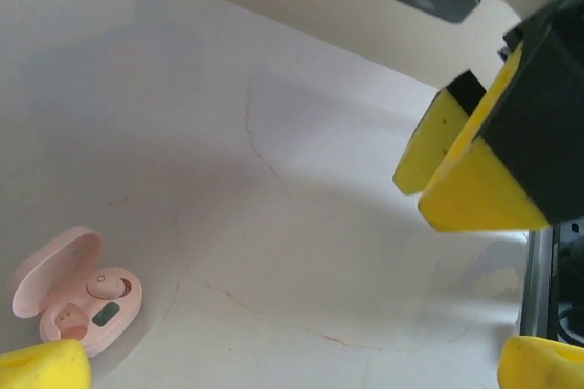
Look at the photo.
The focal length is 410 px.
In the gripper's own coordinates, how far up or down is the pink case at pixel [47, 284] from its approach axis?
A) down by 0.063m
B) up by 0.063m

A

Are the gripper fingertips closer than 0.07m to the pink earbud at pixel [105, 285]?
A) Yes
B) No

B

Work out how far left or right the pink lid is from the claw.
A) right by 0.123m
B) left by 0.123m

B

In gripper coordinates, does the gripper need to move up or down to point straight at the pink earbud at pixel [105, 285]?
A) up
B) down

B

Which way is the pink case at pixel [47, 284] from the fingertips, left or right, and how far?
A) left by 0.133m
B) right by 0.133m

A

